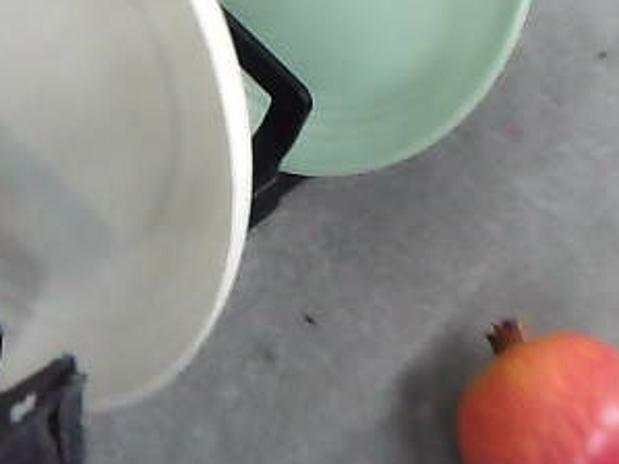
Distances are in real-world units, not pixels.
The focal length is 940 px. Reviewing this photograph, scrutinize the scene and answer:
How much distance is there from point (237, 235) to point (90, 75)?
0.261 feet

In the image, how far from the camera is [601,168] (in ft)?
1.619

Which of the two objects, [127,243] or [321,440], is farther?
[321,440]

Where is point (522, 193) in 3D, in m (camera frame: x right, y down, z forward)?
(0.109, -0.019, 0.474)

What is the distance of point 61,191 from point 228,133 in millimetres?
99

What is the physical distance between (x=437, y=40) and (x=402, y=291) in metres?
0.120

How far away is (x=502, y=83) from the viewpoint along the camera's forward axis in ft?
1.655

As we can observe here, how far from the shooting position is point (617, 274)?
46.5 centimetres

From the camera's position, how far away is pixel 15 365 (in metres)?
0.347

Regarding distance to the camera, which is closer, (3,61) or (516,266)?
(3,61)

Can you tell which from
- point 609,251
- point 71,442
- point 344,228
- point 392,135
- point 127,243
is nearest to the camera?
point 71,442

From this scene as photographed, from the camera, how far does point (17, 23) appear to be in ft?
1.029

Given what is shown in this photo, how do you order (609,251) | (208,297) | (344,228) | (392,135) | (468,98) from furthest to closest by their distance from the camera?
(609,251) > (344,228) > (392,135) > (468,98) > (208,297)

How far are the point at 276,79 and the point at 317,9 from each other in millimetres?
47

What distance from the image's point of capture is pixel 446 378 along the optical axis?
0.416 meters

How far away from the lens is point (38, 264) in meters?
0.346

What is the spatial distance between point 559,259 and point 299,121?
0.534 feet

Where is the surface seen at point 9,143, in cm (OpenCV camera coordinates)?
(-10.3, -3.1, 33.7)

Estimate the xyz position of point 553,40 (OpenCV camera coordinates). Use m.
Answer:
(0.141, -0.111, 0.529)

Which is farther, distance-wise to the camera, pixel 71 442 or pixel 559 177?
pixel 559 177

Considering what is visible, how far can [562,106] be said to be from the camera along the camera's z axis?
507mm

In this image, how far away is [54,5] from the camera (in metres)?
0.302

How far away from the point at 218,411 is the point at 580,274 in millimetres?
192
